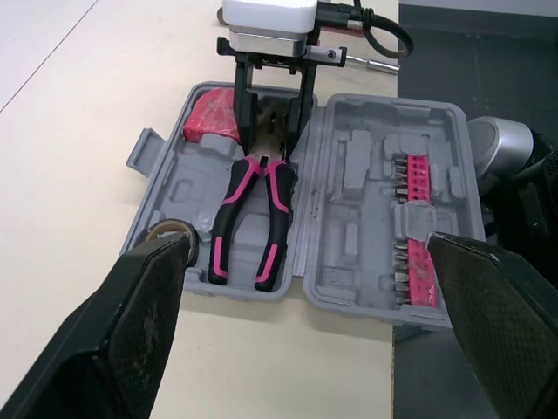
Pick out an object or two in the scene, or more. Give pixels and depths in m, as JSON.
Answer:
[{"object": "red tape measure", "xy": [213, 116], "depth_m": 0.302}]

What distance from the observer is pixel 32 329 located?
23.6 cm

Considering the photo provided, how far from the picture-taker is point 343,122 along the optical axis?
0.302m

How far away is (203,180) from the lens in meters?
0.281

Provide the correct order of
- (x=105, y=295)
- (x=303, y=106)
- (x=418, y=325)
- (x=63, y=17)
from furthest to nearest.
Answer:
1. (x=63, y=17)
2. (x=303, y=106)
3. (x=418, y=325)
4. (x=105, y=295)

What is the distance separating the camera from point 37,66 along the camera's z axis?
1.276 feet

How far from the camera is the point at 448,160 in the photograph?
27.6cm

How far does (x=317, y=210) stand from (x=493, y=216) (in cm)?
20.6

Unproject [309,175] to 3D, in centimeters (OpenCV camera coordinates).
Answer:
(2.3, -2.7, 26.8)

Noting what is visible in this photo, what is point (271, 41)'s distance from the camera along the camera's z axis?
7.42 inches

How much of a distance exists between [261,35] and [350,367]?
204mm

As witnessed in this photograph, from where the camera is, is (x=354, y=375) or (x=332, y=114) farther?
(x=332, y=114)

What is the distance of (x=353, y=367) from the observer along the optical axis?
0.707 feet

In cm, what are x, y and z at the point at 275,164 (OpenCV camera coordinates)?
(-0.3, -3.5, 26.7)

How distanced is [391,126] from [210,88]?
17.2 centimetres

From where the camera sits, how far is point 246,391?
21.1 centimetres

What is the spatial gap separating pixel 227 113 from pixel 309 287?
0.564 ft

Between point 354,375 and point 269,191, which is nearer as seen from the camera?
point 354,375
